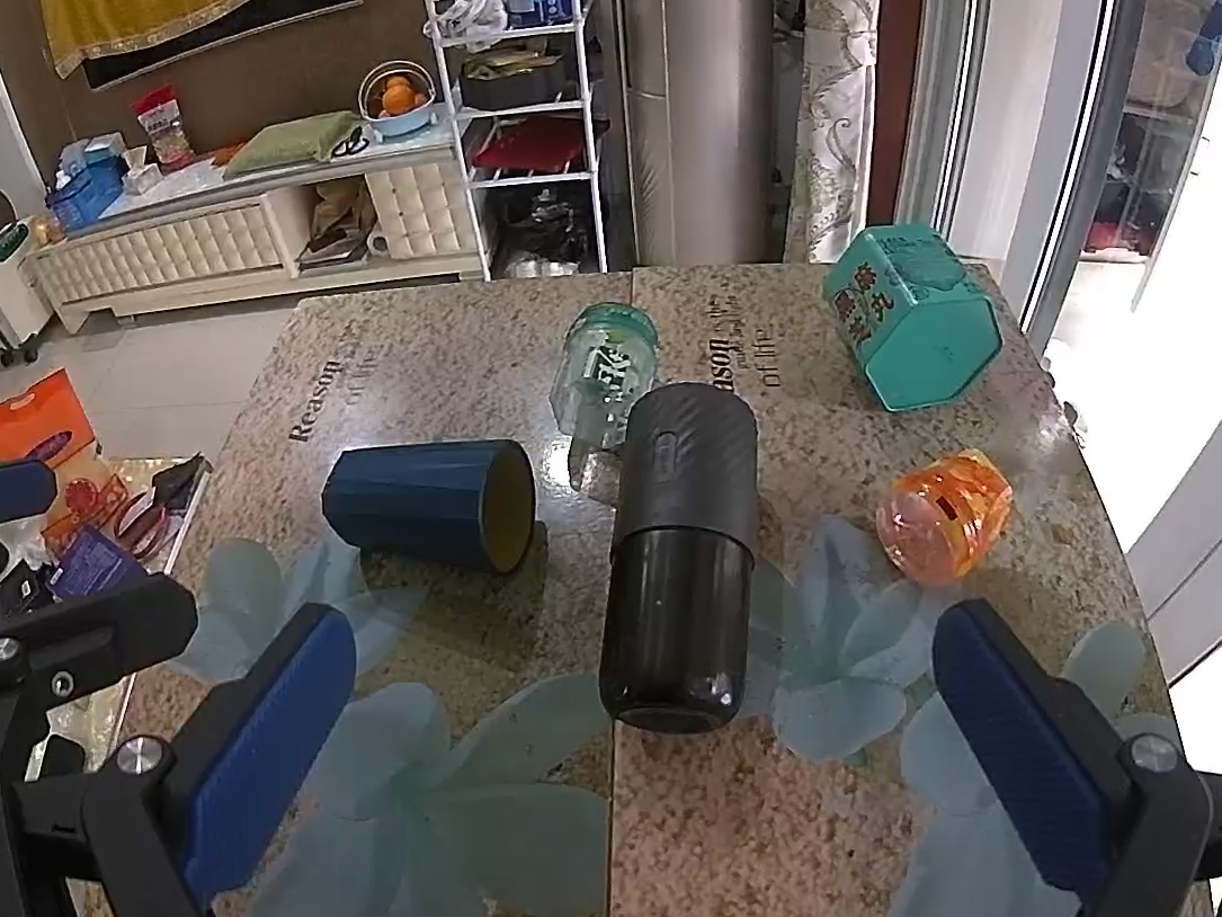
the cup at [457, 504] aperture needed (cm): 7
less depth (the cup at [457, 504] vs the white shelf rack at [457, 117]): cup
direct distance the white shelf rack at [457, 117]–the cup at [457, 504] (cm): 132
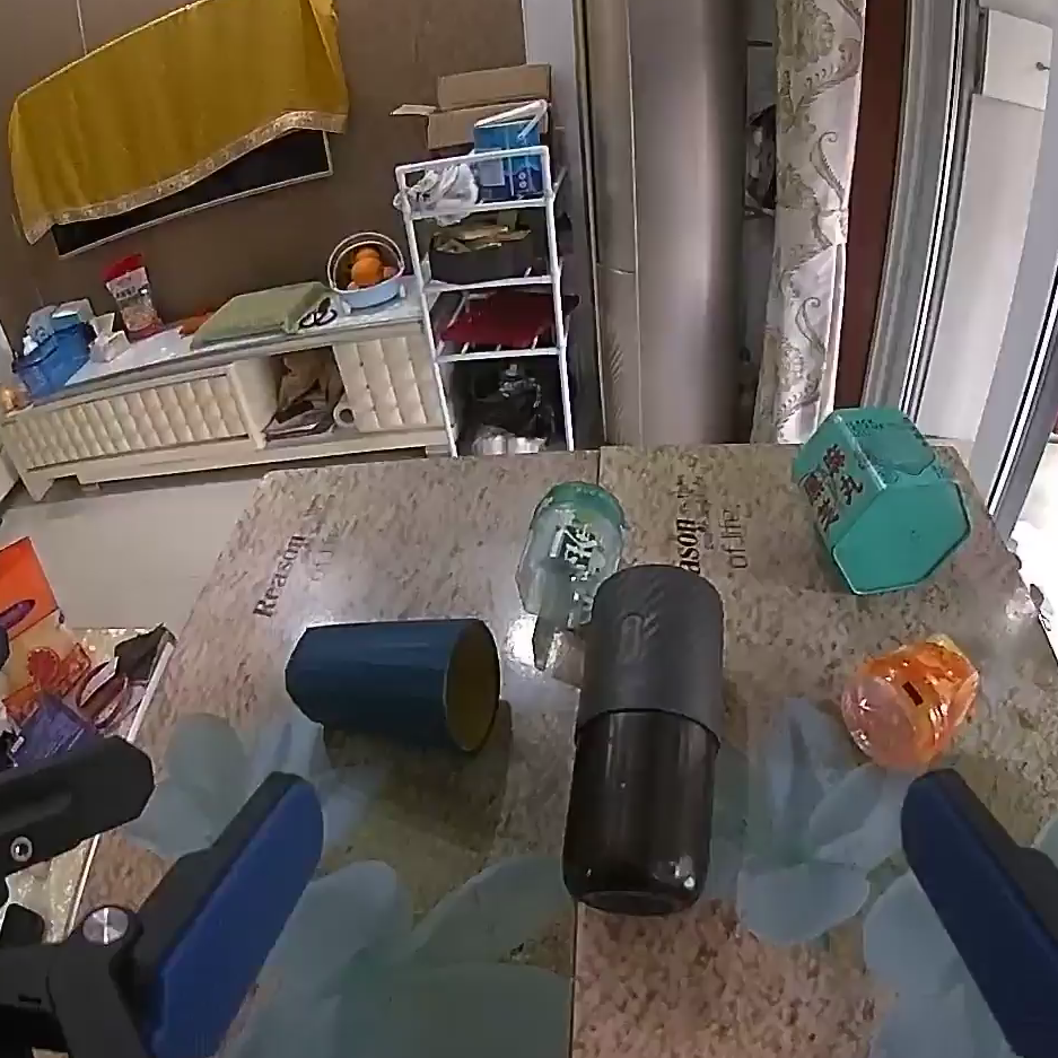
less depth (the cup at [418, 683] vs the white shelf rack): cup
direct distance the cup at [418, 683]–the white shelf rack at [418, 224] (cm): 132
